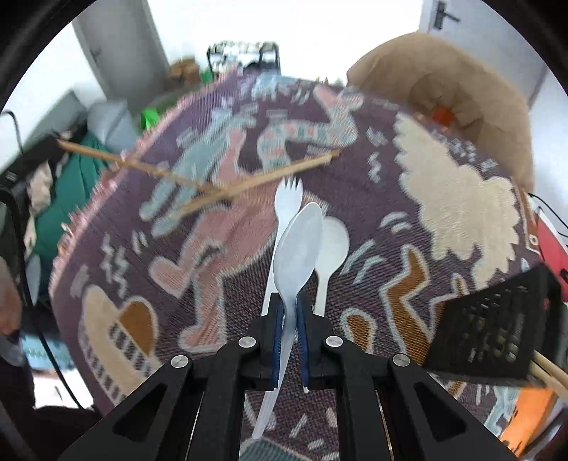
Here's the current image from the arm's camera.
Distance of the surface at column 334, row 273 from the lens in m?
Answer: 0.192 m
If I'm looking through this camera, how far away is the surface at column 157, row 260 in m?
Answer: 0.207 m
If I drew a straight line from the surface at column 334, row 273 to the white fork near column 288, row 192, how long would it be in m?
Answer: 0.096 m
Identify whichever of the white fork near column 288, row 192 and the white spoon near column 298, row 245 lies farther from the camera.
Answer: the white fork
